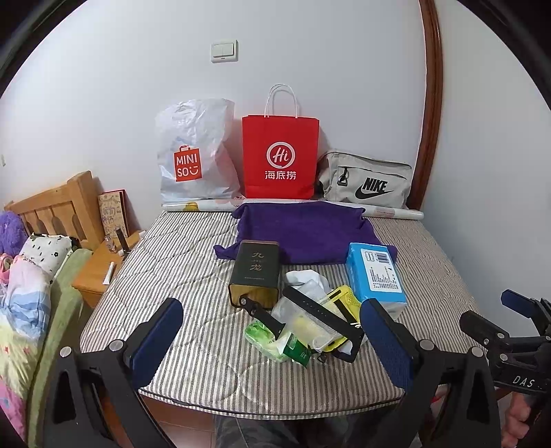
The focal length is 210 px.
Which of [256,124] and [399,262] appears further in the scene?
[256,124]

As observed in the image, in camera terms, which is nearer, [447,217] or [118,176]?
[447,217]

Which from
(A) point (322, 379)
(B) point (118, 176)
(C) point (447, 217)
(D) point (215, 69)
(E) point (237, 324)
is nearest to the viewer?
(A) point (322, 379)

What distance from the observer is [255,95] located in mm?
587

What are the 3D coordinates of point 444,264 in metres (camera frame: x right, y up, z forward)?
(0.501, -0.072, 0.460)

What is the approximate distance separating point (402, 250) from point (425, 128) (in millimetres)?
570

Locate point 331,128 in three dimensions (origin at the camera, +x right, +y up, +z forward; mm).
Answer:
(212, 397, 659)

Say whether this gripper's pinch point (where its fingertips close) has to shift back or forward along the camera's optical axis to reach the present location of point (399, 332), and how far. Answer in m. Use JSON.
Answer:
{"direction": "back", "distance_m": 0.057}

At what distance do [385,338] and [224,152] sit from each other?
61.8cm

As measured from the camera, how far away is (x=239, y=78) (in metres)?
0.547

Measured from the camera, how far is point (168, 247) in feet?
1.600

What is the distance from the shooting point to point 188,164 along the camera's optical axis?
1.799 ft

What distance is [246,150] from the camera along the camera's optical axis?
59.3 centimetres

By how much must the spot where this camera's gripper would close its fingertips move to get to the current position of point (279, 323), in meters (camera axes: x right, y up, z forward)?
(0.011, -0.087, 0.163)

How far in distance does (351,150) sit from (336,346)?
2.281ft

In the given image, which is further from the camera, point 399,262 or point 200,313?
point 399,262

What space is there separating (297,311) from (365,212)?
466 mm

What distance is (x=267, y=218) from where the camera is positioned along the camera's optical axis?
0.590 metres

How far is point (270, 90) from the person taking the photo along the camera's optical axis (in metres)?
0.577

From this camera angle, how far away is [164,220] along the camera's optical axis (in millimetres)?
588

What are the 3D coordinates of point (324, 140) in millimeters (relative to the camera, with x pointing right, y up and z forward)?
(187, 357, 686)

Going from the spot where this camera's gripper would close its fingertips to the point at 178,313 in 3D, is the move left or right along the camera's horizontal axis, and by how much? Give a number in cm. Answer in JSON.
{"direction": "left", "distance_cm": 5.0}

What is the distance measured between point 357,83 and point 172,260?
81.1 cm

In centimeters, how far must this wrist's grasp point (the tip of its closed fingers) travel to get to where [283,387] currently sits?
20.7

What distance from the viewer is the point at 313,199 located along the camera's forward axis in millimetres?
734

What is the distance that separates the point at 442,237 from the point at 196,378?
2.956ft

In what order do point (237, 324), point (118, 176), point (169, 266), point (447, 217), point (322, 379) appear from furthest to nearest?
point (118, 176) → point (447, 217) → point (169, 266) → point (237, 324) → point (322, 379)
